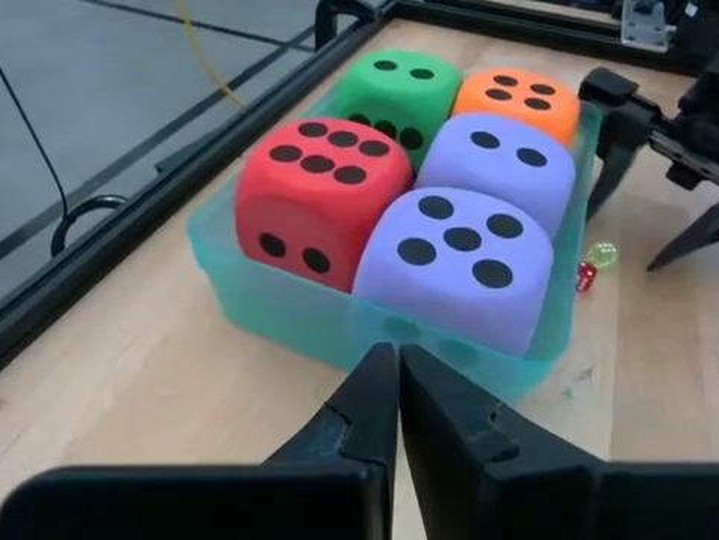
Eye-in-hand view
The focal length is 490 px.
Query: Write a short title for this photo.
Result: Colourful dice in a bin
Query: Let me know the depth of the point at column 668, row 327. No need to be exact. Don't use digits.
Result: two hundred ninety-five millimetres
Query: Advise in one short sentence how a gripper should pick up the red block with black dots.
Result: Grip it gently from above on two opposite sides, taking care not to bump the neighbouring blocks.
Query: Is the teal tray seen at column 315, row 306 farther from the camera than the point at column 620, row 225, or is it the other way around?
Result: the point at column 620, row 225
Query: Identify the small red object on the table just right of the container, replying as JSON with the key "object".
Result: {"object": "small red die"}
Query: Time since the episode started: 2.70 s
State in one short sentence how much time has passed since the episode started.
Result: 2.70 s have passed since the episode started.
